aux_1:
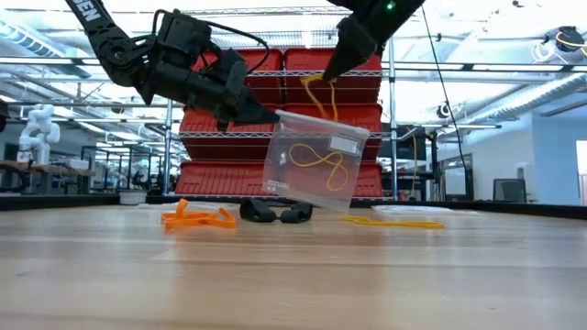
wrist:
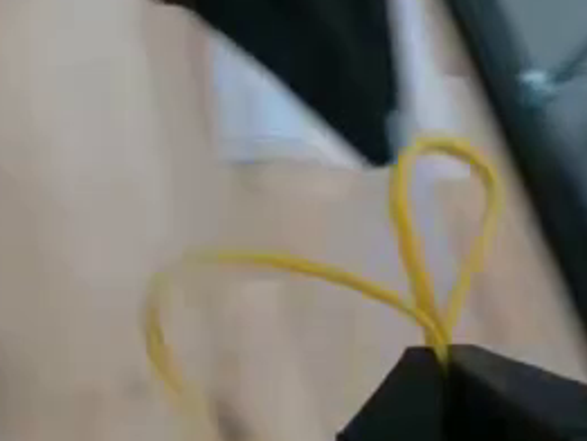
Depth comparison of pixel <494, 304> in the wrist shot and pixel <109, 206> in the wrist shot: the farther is pixel <494, 304> in the wrist shot.
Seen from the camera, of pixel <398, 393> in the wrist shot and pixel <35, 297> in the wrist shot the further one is pixel <35, 297> in the wrist shot.
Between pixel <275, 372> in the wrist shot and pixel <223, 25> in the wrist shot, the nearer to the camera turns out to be pixel <223, 25> in the wrist shot.
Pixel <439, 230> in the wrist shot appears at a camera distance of 16 in.
